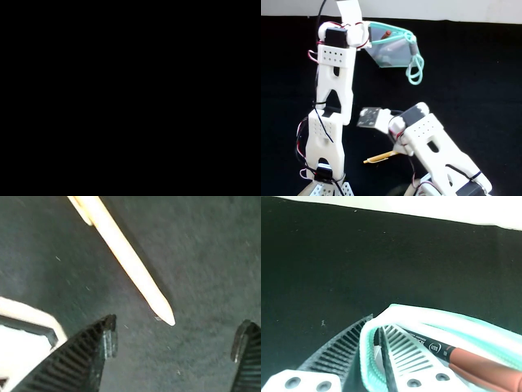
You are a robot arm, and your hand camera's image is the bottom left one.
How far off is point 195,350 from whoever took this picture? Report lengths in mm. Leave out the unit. 206
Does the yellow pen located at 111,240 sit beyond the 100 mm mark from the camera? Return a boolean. true
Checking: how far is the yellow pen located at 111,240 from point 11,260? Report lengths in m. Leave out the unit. 0.07
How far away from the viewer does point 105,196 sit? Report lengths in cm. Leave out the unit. 15
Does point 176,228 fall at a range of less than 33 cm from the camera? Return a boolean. true
